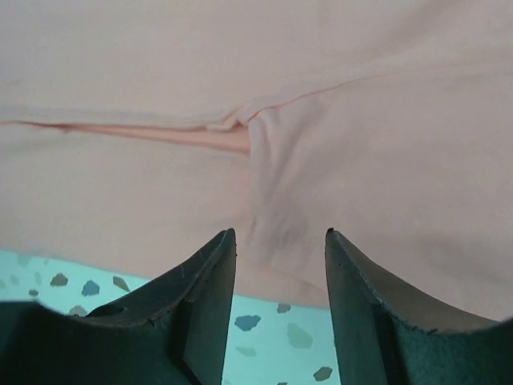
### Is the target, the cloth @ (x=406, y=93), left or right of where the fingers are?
Right

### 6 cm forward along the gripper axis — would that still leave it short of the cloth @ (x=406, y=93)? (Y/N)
Y

